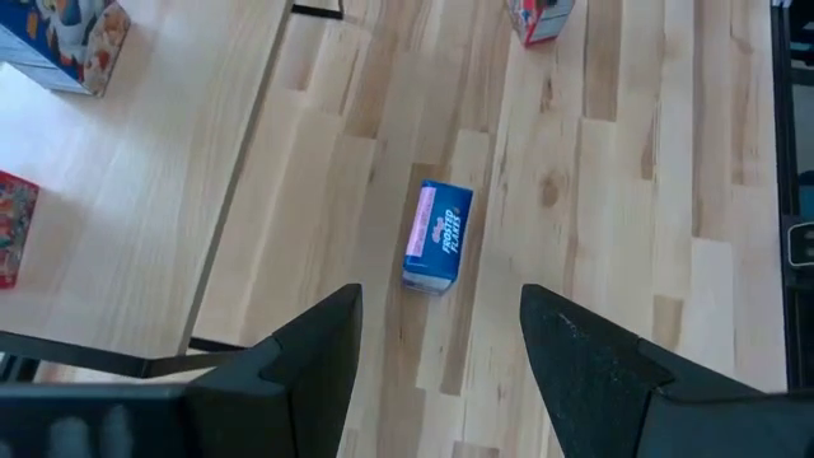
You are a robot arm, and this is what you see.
[INFO] finger alignment to the red box at pixel column 541, row 20: right by 13.4 cm, then up by 12.1 cm
[INFO] the blue cereal box at pixel column 430, row 266 distance from fingertips: 19.2 cm
[INFO] the red box at pixel column 541, row 20 along-axis offset from the gripper tips: 41.1 cm
